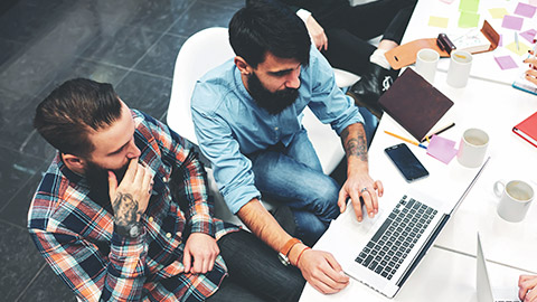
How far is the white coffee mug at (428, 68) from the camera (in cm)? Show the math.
Edges: (431, 49), (425, 79)
Real size across the line of sight ≈ 12.0 cm
Size in pixels = sqrt((431 - 425)^2 + (79 - 49)^2) = 31 px
Focal length ≈ 480 px
Distance from the camera = focal length * real size / size in pixels = 480 * 12.0 / 31 = 185.8 cm
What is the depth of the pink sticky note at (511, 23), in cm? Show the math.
Edges: (502, 20), (522, 24)
Real size across the line of sight ≈ 8.8 cm
Size in pixels = sqrt((522 - 502)^2 + (24 - 20)^2) = 20 px
Distance from the camera = focal length * real size / size in pixels = 480 * 8.8 / 20 = 211.2 cm
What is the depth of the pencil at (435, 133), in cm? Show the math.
Edges: (420, 142), (455, 123)
Real size across the line of sight ≈ 14.1 cm
Size in pixels = sqrt((455 - 420)^2 + (142 - 123)^2) = 40 px
Distance from the camera = focal length * real size / size in pixels = 480 * 14.1 / 40 = 169.2 cm
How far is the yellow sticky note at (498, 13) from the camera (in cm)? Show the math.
Edges: (489, 12), (507, 12)
Real size across the line of sight ≈ 8.2 cm
Size in pixels = 507 - 489 = 18 px
Distance from the camera = focal length * real size / size in pixels = 480 * 8.2 / 18 = 218.7 cm
